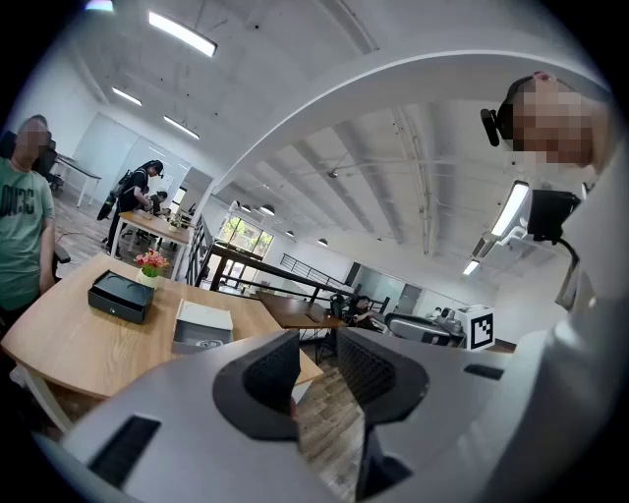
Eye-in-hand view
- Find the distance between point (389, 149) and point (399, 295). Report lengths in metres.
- 5.318 m.
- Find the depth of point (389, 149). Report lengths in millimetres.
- 2157 mm.
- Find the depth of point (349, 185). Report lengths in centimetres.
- 394.9 cm.
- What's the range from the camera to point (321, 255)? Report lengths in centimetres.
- 695.3 cm.
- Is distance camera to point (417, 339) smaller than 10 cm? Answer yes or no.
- No.
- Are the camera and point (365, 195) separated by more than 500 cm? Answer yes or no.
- No.
